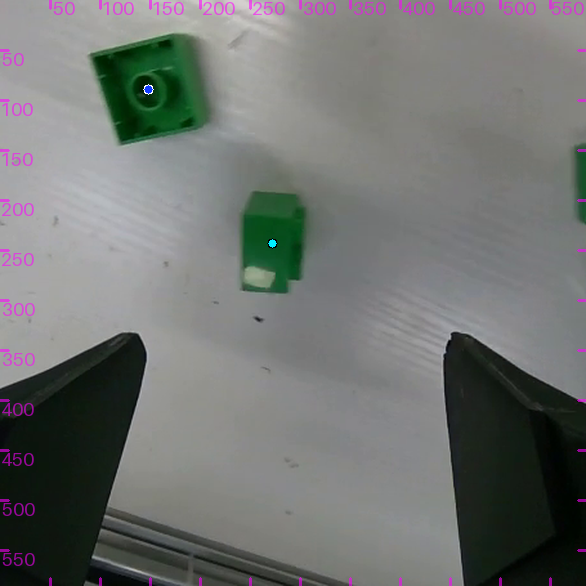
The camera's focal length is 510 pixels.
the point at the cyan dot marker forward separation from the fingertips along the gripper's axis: 54 millimeters.
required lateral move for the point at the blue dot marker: Left.
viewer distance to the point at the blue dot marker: 182 millimeters.
